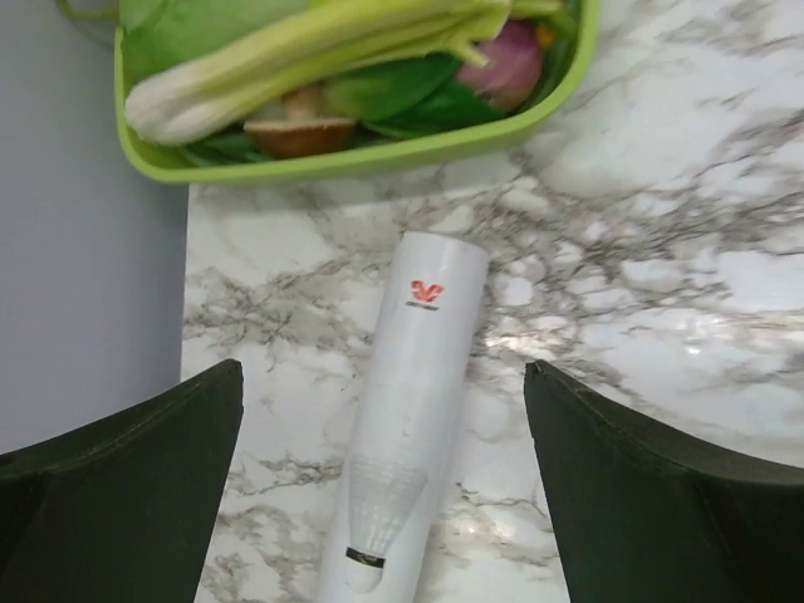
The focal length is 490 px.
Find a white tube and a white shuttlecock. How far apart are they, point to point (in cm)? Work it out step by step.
White tube: pixel (411, 396), depth ≈ 30.9 cm
White shuttlecock: pixel (383, 489), depth ≈ 30.7 cm
Difference across the image ≈ 6.0 cm
Depth difference = 30.9 - 30.7 = 0.2 cm
Straight-line distance = √(difference across the image² + depth difference²) = √(6.0² + 0.2²) = 6.0 cm
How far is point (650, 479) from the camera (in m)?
0.07
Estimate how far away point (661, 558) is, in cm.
7.1
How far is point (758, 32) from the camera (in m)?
0.33
